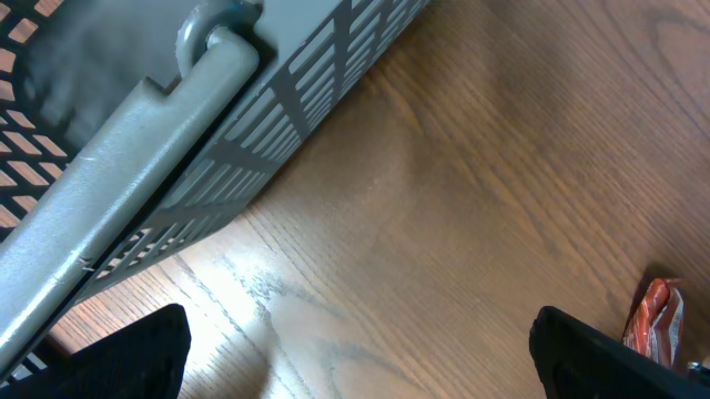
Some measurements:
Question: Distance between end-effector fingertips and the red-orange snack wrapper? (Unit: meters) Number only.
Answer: 0.366

